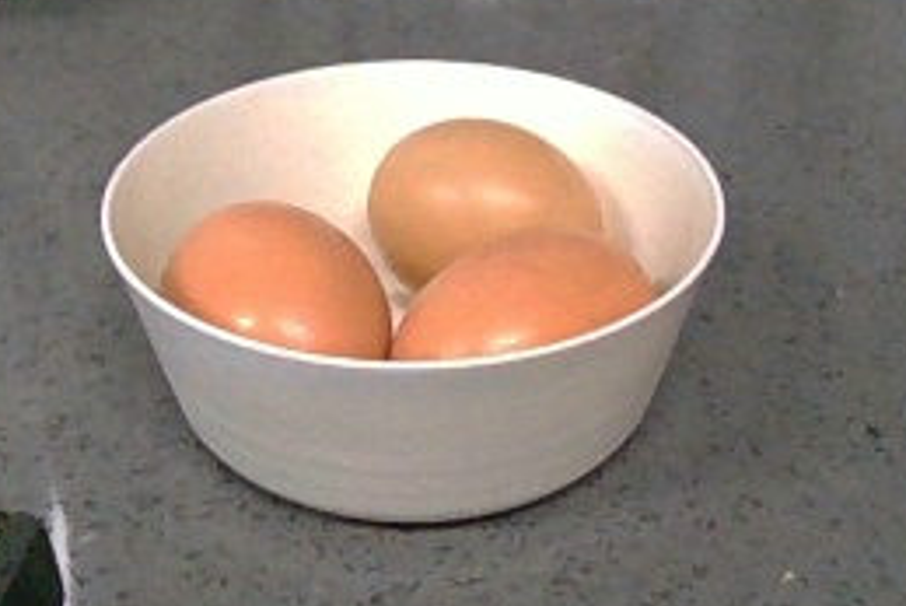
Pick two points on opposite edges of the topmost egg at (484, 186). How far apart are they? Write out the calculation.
Physical size ≈ 4.6 cm
Opposite edges: (367, 222), (572, 161)
Apparent size = √((572 − 367)² + (222 − 161)²) = 214 px
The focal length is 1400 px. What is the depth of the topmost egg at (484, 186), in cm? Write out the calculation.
Depth = focal length × physical size / apparent size = 1400 × 4.6 / 214 = 30.1 cm
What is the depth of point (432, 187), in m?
0.291
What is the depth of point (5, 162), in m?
0.379
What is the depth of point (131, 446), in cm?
27.5
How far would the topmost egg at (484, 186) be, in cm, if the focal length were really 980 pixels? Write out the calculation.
Depth = focal length × physical size / apparent size = 980 × 4.6 / 214 = 21.1 cm
